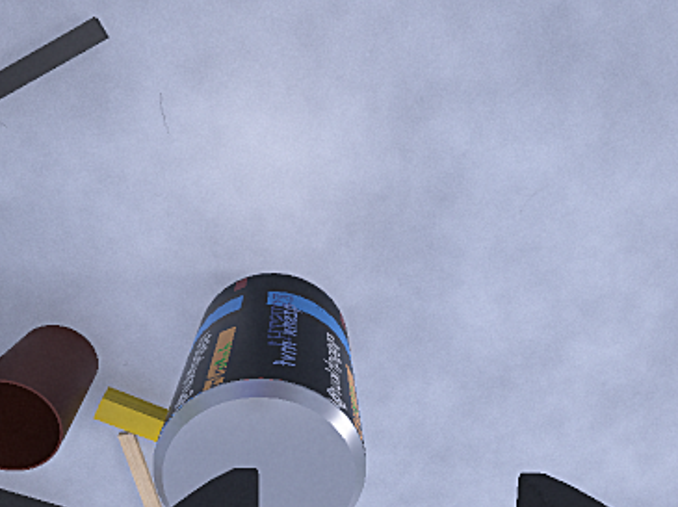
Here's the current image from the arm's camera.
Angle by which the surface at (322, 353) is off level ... 90°
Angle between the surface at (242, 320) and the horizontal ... 90°
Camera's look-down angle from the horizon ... 71°
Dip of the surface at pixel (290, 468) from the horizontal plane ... 0°
